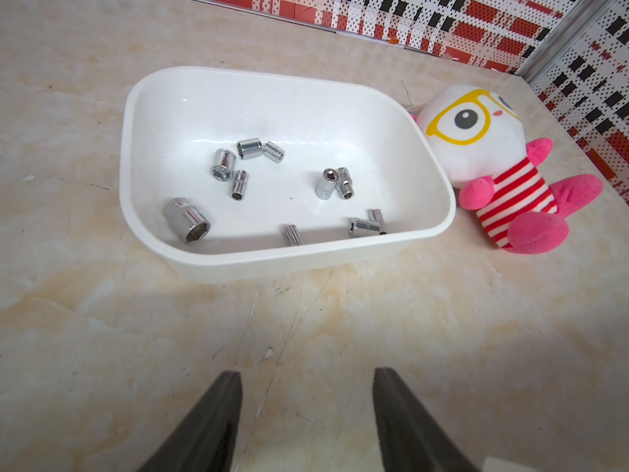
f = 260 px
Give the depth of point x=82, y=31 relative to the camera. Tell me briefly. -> It's 11.2 in away.
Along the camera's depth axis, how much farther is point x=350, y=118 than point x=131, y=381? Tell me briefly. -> Roughly 5.0 in.
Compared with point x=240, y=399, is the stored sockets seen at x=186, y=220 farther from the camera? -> Yes.
